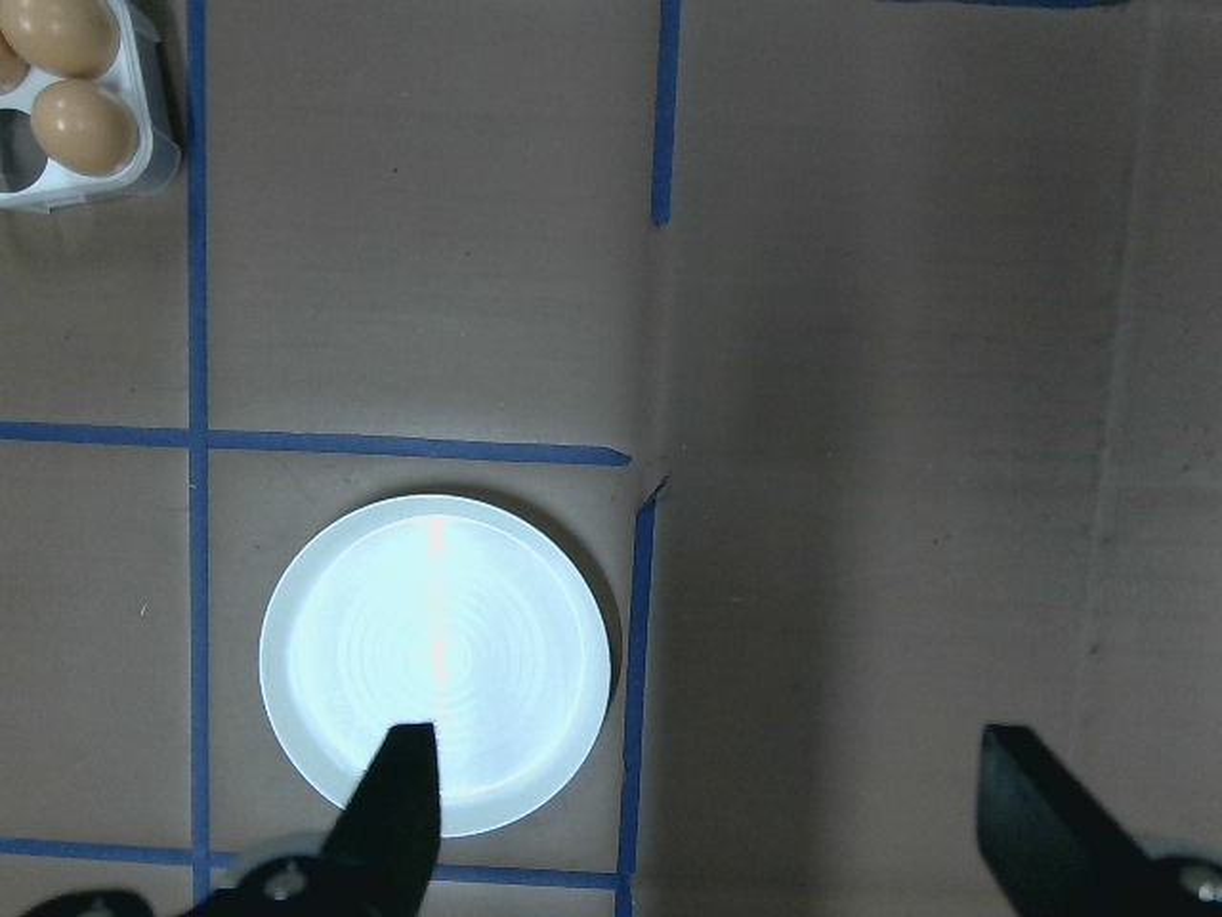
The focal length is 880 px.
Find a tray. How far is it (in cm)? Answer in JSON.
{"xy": [75, 184], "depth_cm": 42.4}
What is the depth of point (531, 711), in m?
0.475
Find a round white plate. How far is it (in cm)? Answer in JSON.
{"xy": [438, 663], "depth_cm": 47.4}
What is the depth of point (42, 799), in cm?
49.5
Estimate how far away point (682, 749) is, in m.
0.481
